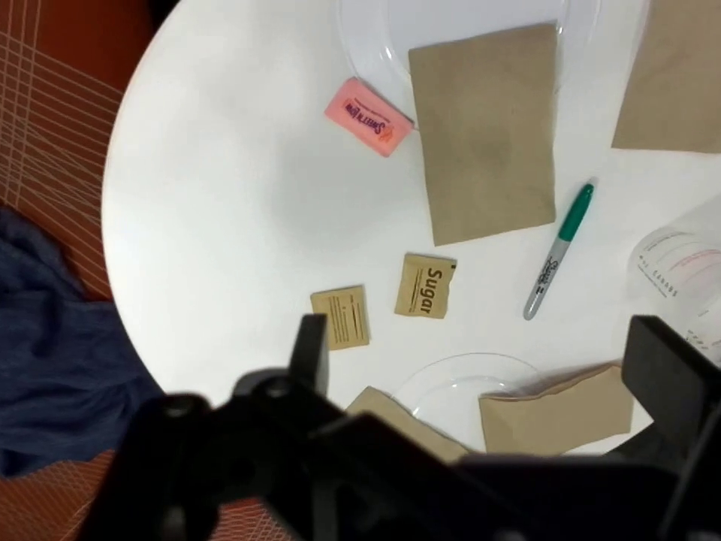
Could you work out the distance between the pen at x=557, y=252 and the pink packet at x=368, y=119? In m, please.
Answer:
They're about 0.203 metres apart.
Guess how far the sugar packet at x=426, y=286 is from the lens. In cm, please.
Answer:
It's 49.1 centimetres away.
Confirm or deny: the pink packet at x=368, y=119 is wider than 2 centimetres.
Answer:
Yes
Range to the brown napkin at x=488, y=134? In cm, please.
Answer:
43.1 centimetres from the camera.
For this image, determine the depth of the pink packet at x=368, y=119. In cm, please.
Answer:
Maybe 42.1 centimetres.
